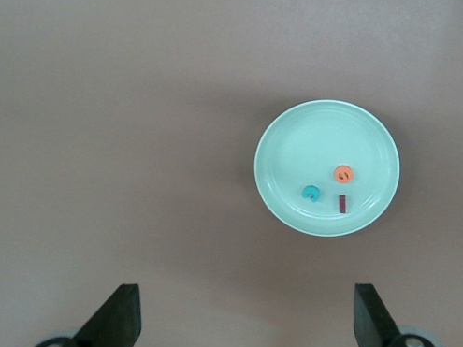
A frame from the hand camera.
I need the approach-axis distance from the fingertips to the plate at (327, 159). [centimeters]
34.9

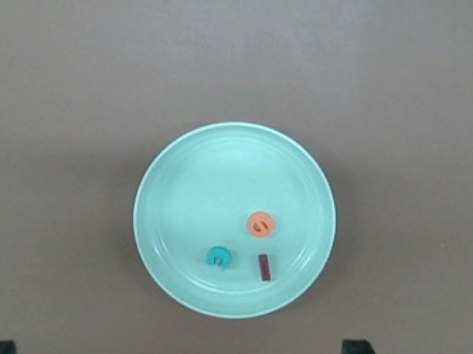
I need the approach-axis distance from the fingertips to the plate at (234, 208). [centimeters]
38.6

